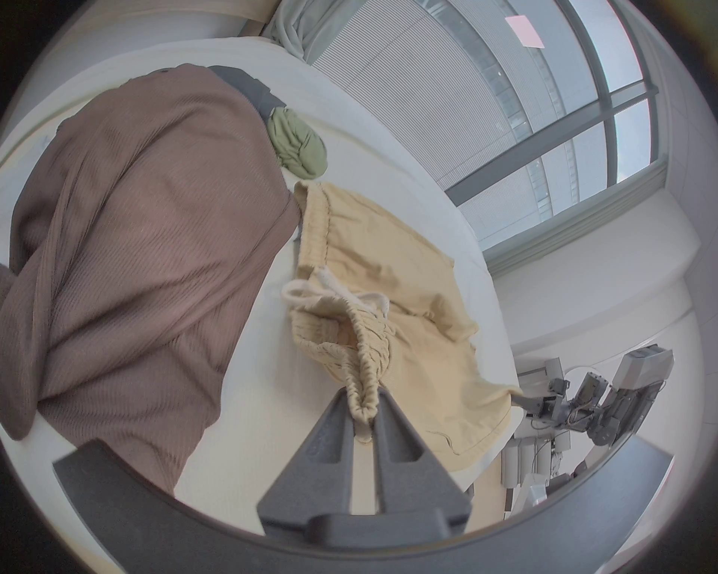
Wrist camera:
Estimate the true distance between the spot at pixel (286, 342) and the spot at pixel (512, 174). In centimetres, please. approx 175.4 cm
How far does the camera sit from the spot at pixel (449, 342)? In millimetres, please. 349 mm from the camera.
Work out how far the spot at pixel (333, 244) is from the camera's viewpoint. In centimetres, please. Close to 20.5 cm.
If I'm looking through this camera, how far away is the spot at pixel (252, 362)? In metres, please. About 0.135 m.
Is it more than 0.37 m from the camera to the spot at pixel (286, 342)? Nope.
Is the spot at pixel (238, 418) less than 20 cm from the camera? Yep.
